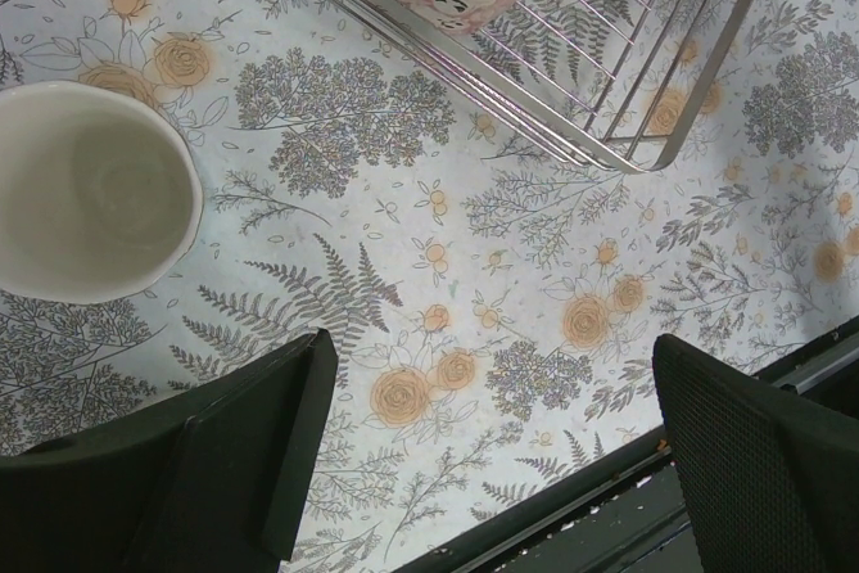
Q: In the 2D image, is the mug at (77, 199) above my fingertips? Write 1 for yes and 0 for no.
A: 1
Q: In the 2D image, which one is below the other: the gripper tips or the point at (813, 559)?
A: the point at (813, 559)
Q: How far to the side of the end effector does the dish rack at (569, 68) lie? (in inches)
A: 2.1 inches right
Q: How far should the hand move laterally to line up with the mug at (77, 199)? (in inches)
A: 8.7 inches left
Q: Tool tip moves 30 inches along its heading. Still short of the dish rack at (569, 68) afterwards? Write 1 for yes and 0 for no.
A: 0
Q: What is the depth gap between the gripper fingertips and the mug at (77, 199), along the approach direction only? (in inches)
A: about 5.2 inches
